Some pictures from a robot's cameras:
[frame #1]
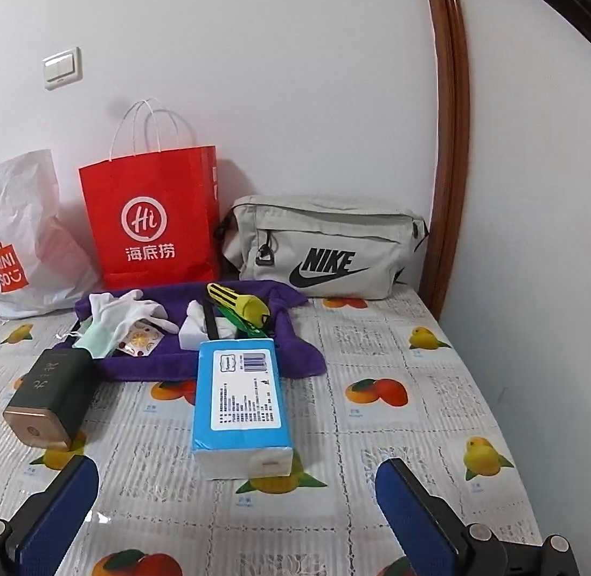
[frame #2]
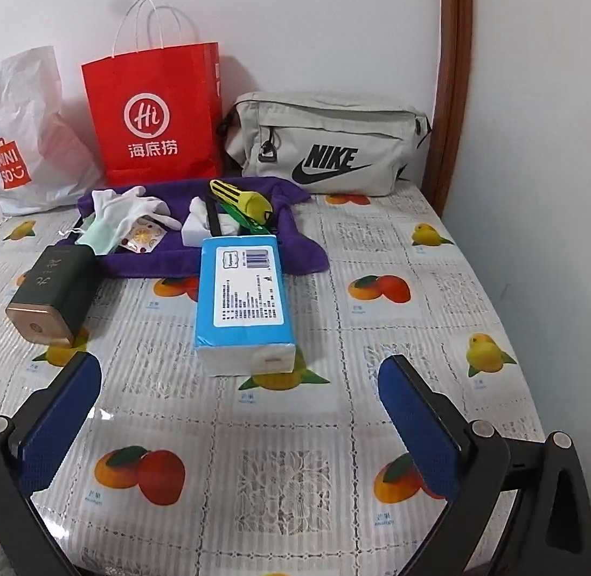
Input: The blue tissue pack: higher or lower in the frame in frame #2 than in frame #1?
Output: higher
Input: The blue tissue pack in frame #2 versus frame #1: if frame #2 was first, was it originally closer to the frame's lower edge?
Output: no
